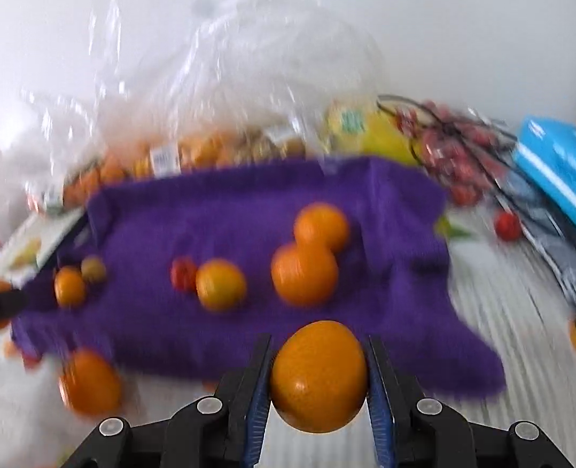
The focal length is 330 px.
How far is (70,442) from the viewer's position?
5.98 inches

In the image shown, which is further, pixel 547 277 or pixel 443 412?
pixel 547 277

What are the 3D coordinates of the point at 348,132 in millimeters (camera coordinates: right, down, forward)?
(64, -111, 343)

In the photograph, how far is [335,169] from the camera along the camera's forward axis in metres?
0.30

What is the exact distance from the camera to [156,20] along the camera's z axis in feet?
1.01

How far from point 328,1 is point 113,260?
414mm

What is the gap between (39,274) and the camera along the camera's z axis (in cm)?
25.2

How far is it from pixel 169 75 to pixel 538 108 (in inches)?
20.96

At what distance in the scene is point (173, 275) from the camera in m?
0.24

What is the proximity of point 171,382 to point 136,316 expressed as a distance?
69mm

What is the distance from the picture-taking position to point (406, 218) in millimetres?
221

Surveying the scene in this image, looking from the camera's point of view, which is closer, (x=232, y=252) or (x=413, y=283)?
(x=413, y=283)

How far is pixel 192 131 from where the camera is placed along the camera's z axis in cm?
38.0

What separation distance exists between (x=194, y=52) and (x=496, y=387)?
1.210 ft

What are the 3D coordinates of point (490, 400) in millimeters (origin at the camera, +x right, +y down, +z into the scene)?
(112, 92, 141)

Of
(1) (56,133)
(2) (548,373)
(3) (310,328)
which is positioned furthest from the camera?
(1) (56,133)

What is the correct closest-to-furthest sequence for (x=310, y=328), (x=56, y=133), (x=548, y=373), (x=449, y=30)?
(x=310, y=328), (x=548, y=373), (x=56, y=133), (x=449, y=30)

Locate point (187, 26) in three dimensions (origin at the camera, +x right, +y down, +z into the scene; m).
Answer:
(-0.119, -0.237, 0.310)

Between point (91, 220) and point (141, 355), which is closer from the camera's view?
point (141, 355)

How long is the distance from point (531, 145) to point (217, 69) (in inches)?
12.88

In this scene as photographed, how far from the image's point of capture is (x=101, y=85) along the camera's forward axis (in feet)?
0.82

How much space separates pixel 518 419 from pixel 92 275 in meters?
0.34

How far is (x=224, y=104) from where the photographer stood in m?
0.35
